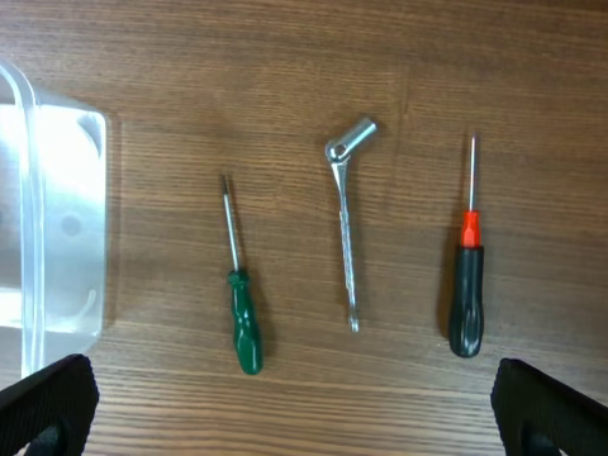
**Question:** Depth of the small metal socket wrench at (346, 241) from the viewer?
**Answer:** 27.9 cm.

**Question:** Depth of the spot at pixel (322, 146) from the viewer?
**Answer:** 27.0 cm.

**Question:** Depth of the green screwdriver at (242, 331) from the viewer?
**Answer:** 27.8 cm.

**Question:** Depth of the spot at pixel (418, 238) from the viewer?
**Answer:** 28.0 cm.

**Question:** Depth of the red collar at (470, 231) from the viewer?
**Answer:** 26.7 cm.

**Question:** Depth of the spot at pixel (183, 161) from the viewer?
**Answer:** 27.2 cm.

